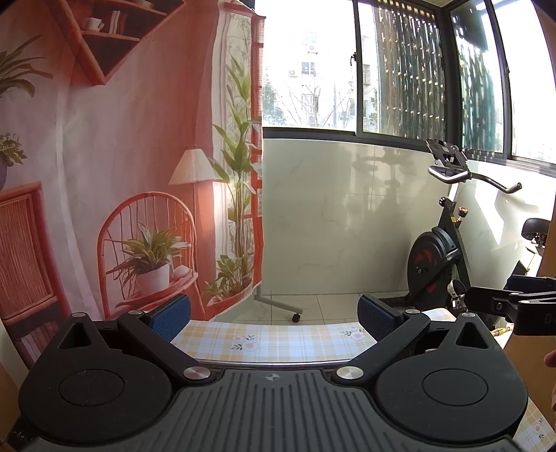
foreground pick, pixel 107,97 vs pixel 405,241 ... pixel 107,97
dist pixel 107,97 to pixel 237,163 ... 65.7 centimetres
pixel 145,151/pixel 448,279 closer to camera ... pixel 145,151
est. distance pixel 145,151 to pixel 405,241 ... 159.3 centimetres
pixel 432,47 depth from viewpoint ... 130.3 centimetres
